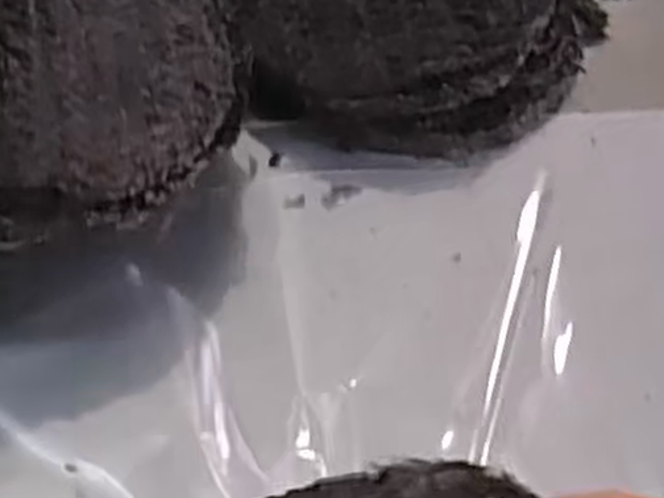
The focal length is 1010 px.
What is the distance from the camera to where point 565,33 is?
0.585 metres

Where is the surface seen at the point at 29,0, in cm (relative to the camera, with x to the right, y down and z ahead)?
(-14.1, -11.5, 46.7)

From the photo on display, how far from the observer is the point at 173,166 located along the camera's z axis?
0.439 metres

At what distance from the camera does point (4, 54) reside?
0.447 meters

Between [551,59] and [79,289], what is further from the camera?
[551,59]

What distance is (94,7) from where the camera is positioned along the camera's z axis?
477 mm

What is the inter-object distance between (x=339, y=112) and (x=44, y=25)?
0.155 metres

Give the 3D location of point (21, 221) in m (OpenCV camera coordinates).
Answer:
(-0.128, -0.011, 0.420)

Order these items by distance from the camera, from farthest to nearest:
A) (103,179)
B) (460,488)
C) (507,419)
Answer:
(507,419), (103,179), (460,488)

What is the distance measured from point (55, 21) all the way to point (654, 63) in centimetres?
35.5

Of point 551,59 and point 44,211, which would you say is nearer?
point 44,211

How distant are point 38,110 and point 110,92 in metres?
0.034

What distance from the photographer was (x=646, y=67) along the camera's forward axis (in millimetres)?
605

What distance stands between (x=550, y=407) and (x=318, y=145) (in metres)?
0.190

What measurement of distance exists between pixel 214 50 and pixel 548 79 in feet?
0.656

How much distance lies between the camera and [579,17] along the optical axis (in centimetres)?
62.0

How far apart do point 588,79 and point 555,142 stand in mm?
54

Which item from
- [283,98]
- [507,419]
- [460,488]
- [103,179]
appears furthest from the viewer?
[283,98]

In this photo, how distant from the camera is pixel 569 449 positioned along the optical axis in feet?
1.512

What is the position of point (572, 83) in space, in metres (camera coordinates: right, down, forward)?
(0.141, -0.097, 0.585)

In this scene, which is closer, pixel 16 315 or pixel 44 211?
pixel 44 211

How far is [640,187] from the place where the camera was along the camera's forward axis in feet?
1.816

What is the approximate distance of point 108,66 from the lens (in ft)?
1.513
